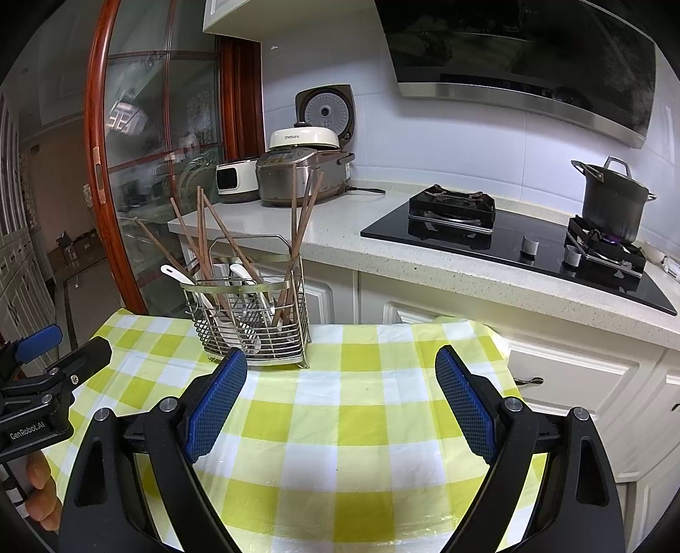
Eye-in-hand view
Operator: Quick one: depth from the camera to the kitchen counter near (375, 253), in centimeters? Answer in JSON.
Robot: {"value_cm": 45.5}
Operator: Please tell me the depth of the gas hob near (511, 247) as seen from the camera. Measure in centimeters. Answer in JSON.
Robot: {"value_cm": 45.3}
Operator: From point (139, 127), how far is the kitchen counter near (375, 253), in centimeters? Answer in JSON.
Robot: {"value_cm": 106.1}
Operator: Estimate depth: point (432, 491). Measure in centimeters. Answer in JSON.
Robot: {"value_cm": 18.6}
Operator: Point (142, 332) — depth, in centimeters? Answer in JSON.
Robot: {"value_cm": 41.3}
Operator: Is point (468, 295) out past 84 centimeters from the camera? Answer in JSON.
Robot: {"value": false}
